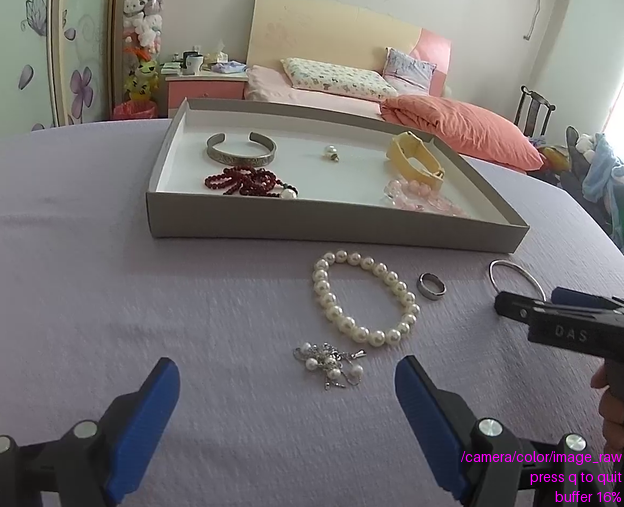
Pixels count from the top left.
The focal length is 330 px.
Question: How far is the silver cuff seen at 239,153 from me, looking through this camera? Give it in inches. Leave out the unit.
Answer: 12.0

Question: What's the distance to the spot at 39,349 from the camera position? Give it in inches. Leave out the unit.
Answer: 4.8

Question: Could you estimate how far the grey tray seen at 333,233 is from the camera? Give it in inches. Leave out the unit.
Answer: 8.9

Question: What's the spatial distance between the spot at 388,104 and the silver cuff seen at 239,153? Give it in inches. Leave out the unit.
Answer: 58.7

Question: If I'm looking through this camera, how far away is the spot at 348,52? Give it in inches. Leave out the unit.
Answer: 76.3

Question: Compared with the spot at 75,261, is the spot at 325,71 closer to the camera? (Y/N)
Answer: N.

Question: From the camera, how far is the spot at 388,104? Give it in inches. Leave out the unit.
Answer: 61.1

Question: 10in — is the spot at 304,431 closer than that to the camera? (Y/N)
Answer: Y.

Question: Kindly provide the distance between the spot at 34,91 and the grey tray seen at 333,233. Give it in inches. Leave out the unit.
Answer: 51.4

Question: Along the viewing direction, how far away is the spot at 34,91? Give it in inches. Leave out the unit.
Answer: 30.7

